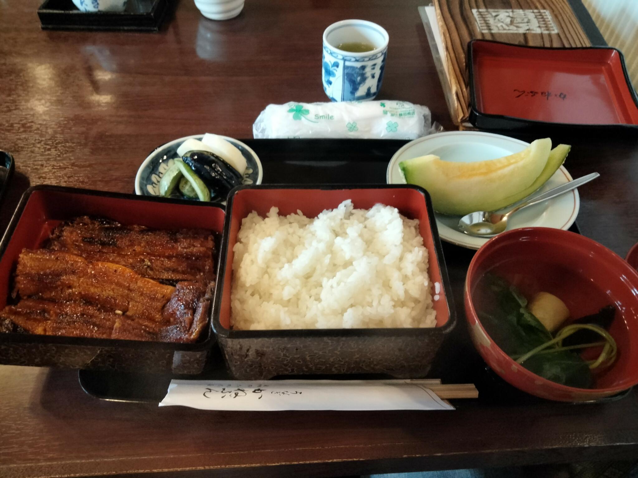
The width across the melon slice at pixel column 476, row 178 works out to 3.7 cm.
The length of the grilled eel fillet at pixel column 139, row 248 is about 11.5 cm.
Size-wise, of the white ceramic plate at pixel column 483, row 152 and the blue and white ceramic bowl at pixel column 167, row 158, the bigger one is the white ceramic plate.
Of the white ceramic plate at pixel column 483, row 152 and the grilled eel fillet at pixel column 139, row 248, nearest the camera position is the grilled eel fillet.
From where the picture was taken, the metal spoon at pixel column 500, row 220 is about 43.6 cm away.
